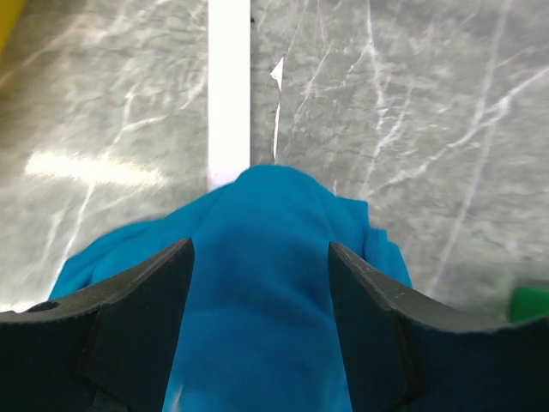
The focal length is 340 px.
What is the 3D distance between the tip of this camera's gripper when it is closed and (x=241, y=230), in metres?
0.042

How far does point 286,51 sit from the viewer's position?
0.875ft

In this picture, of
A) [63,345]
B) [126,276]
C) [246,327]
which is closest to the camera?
[63,345]

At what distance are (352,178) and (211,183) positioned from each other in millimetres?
121

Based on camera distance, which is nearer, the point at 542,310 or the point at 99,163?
the point at 99,163

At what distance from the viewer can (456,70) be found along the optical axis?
0.313 metres

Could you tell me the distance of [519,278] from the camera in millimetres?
334

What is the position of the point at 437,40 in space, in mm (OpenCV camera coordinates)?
(152, -155, 307)

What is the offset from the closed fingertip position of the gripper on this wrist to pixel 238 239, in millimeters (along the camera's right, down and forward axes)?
(-13, 0, 39)

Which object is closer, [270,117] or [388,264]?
[388,264]

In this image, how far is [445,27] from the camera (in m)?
0.310

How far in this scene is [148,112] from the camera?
0.783 feet

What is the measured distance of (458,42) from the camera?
314 millimetres

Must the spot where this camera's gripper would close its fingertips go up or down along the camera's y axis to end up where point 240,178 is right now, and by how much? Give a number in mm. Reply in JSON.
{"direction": "up", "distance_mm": 37}

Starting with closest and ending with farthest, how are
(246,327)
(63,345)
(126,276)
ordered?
1. (63,345)
2. (126,276)
3. (246,327)

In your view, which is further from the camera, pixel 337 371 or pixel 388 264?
pixel 388 264

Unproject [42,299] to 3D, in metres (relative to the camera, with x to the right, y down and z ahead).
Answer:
(-0.153, 0.060, 0.220)

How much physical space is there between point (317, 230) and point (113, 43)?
0.627ft

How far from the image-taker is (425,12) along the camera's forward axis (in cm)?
30.4

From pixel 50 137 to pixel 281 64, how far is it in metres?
0.175

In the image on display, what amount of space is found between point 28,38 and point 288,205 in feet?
0.666

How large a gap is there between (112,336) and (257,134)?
0.671 feet

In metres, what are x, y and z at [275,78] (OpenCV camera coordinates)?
(0.002, -0.102, 0.265)

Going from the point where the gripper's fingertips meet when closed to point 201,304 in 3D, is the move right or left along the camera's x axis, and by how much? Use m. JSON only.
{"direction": "left", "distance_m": 0.033}

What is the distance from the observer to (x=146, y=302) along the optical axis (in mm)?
97

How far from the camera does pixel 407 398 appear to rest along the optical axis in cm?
6.8

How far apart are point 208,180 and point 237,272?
0.076 meters
